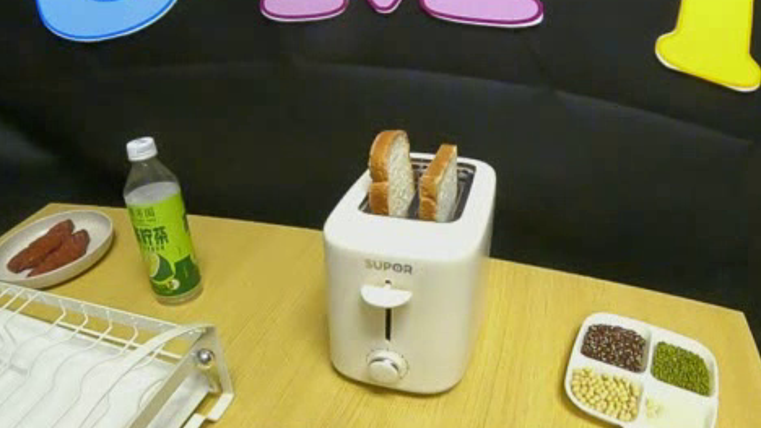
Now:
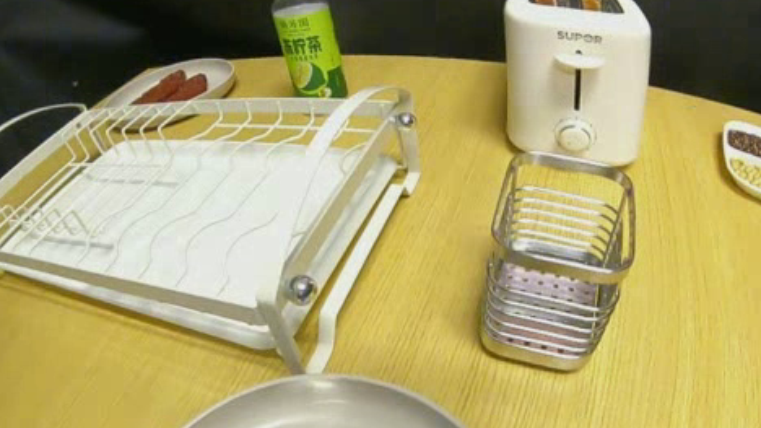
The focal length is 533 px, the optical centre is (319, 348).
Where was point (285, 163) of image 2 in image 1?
[115, 363]
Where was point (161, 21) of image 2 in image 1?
[69, 150]
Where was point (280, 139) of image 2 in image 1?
[113, 345]
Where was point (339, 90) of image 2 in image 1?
[188, 282]
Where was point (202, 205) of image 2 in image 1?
[38, 400]
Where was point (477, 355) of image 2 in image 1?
out of view
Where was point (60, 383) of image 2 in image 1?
out of view
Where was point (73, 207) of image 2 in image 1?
out of view
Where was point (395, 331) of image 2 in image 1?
out of view
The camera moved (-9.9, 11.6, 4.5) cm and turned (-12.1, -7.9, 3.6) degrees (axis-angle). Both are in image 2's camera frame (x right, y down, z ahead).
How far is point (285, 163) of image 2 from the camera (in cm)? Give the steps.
Same point in image 1: (115, 363)
Lens distortion: too large to triangulate
Depth ≈ 46.1 cm
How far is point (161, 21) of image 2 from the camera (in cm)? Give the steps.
Same point in image 1: (69, 150)
Lens distortion: too large to triangulate
Depth ≈ 75.9 cm
